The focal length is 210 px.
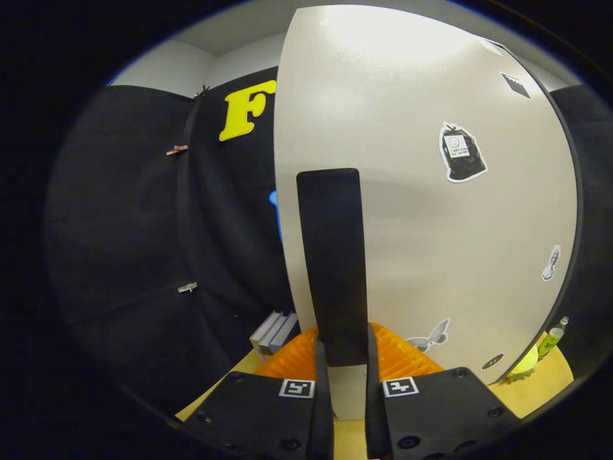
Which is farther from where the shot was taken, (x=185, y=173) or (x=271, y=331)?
(x=185, y=173)

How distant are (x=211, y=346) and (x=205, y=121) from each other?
4.135 feet

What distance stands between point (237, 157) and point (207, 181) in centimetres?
17.7

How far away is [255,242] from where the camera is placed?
80.4 cm

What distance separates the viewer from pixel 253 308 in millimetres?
858

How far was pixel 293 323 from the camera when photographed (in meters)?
0.52

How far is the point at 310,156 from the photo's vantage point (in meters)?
0.13

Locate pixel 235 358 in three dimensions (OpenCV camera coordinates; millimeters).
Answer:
(-446, 801, 916)

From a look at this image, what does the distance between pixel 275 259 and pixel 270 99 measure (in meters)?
0.75

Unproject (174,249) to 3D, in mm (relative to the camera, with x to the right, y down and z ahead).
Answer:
(-599, 87, 794)

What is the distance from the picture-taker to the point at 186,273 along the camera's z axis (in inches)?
32.89

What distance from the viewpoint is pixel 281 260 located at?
792mm

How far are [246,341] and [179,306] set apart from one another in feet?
1.27

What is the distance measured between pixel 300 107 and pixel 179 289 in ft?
3.16

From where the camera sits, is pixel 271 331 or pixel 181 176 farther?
pixel 181 176

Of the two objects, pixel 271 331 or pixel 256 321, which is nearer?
pixel 271 331

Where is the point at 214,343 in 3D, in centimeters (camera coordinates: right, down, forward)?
(-52.9, 66.0, 87.7)

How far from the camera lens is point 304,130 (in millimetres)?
131

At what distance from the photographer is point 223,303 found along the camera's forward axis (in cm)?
88.3

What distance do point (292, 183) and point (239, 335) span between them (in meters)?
1.05

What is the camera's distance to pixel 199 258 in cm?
86.1
